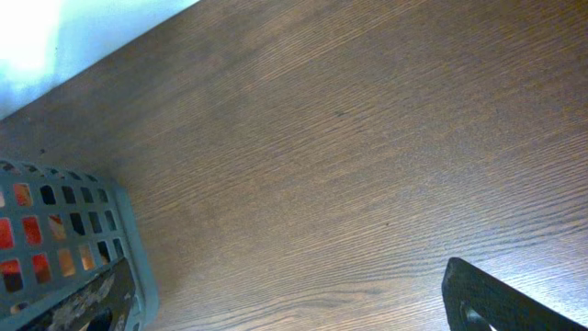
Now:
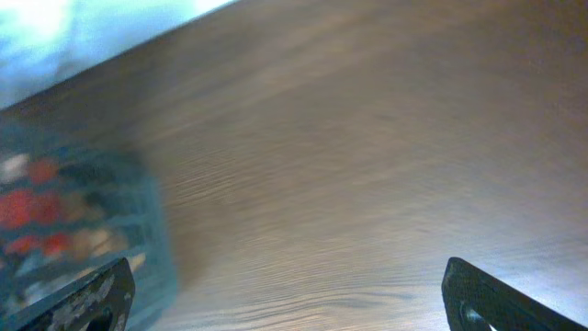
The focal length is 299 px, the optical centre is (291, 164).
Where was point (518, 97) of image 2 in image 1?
[469, 82]
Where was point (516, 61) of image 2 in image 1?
[464, 46]
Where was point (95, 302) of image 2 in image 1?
on the gripper
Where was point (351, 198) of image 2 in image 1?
[314, 197]
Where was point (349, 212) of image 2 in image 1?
[313, 212]
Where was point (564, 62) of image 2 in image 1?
[510, 43]
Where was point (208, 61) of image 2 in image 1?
[168, 74]
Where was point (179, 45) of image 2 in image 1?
[140, 61]
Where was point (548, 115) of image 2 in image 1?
[500, 97]
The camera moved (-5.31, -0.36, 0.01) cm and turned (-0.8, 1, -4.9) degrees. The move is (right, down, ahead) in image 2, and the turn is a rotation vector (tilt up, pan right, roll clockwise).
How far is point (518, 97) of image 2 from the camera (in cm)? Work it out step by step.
Match in image 1: (469, 82)
Lens distortion: small
Without the rotation = (469, 82) rotated by (0.8, -1, 4.9) degrees = (469, 94)
Parallax in x = 469 - 518 = -49 px
Pixels from centre = 469 - 291 = 178 px
Depth = (focal length * move right - pixels from centre * move ahead) / parallax = (299 * (-5.31) - 178 * 0.01) / (-49) = (-1587.69 - 1.78) / (-49) = -1589.47 / (-49) = 32.4 cm
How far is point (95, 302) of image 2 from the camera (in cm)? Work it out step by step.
Match in image 1: it moves with the camera, so can't triangulate
Depth ~ 7.5 cm
